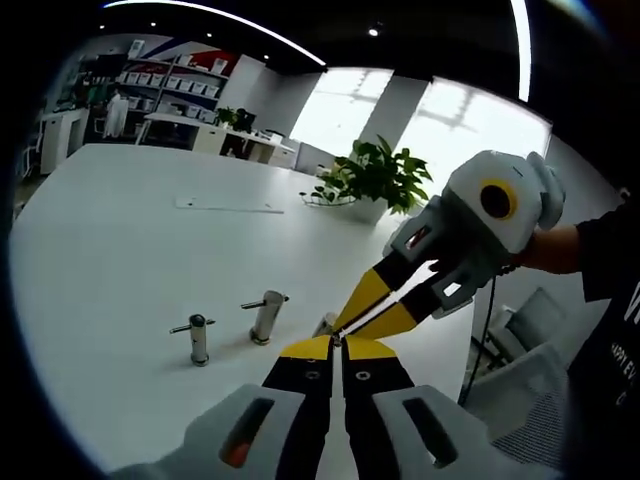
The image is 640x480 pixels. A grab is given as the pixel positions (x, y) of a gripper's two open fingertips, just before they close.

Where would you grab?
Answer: [[260, 295], [280, 341]]

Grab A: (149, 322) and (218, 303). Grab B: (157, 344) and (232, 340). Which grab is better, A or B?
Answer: B

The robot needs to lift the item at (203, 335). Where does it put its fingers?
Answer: [[166, 344], [222, 338]]

